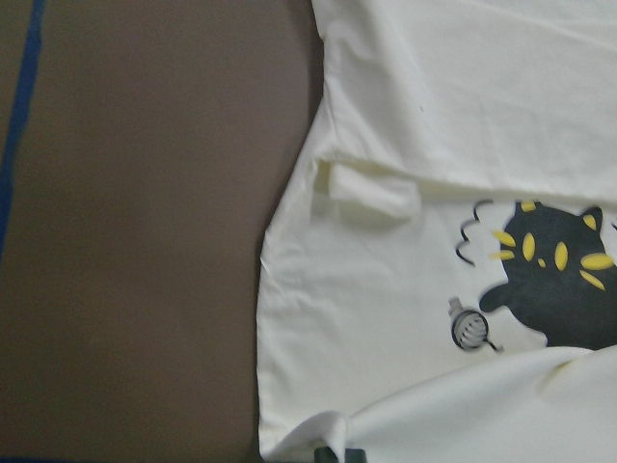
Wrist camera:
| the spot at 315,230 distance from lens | 313 millimetres |
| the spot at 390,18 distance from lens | 332 millimetres |
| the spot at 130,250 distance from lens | 291 millimetres |
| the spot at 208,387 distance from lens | 297 millimetres |
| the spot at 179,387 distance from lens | 294 millimetres |
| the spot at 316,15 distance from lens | 324 millimetres |
